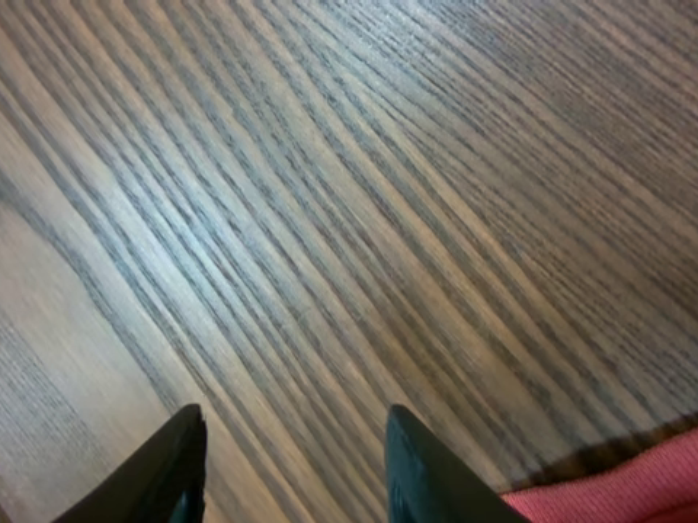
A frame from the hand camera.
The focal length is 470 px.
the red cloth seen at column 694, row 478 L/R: Right.
